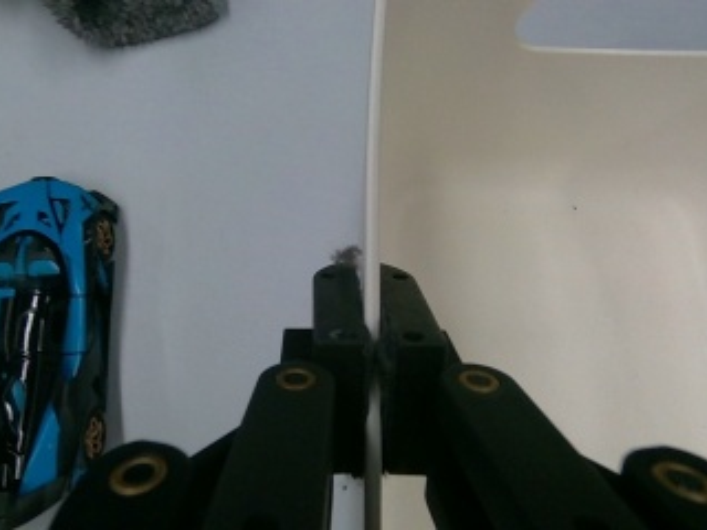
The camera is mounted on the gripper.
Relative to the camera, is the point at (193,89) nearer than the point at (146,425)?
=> no
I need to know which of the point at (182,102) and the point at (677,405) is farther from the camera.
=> the point at (182,102)
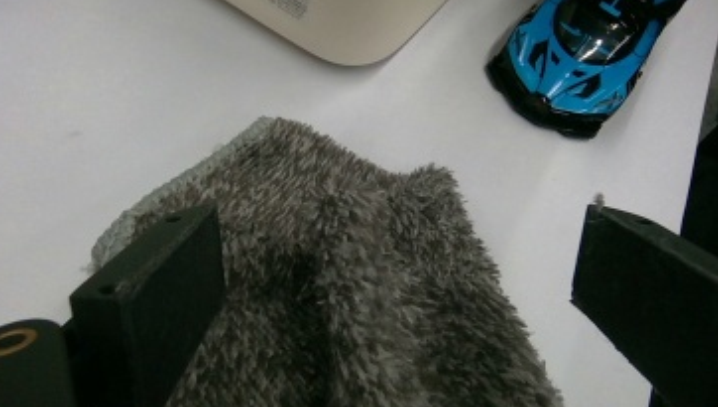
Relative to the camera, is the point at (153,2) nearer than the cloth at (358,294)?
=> no
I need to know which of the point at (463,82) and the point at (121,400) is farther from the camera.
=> the point at (463,82)
